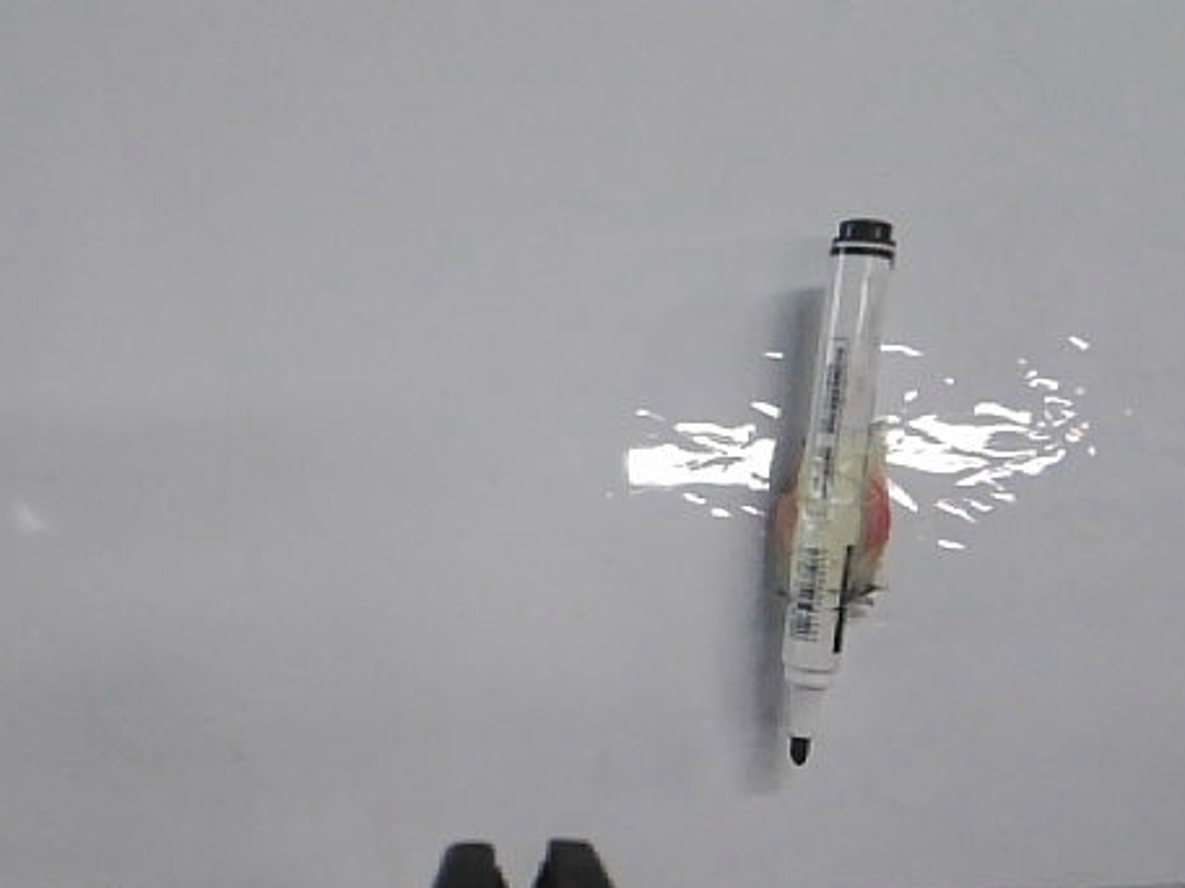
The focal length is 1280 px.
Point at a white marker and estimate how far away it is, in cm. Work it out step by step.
Location: (832, 473)
Opposite edges: (801, 762), (861, 218)
Size in the image = √((861 − 801)² + (762 − 218)²) = 547 px
Actual size ≈ 13.7 cm
Depth = focal length × actual size ÷ size in the image = 1280 × 13.7 ÷ 547 = 32.1 cm
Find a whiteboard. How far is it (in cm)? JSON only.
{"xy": [237, 416], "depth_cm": 34.1}
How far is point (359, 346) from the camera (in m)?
0.34
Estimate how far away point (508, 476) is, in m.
0.34
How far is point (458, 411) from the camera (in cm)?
34.1
